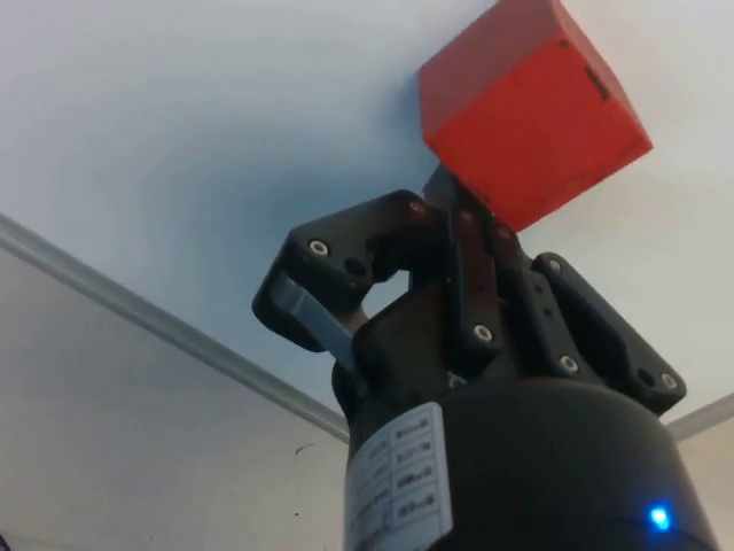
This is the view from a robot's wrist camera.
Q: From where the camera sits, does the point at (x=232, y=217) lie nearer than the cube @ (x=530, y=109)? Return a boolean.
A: False
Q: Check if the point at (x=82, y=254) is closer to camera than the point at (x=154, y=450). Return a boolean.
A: True
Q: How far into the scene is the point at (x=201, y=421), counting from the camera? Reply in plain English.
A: The depth is 41.2 cm.
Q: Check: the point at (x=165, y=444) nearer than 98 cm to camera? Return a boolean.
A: True
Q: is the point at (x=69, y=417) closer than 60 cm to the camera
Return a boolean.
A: True
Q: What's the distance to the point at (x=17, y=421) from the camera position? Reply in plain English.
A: Close to 41.7 cm.
